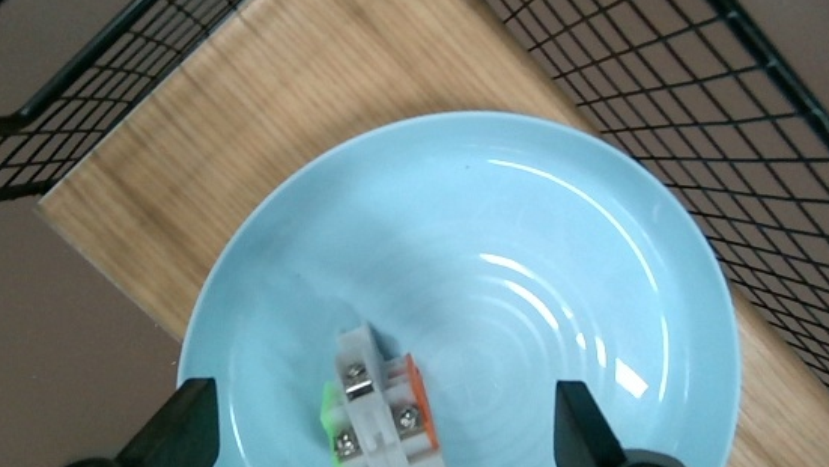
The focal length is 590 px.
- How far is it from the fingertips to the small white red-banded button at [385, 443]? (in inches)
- 0.5 in
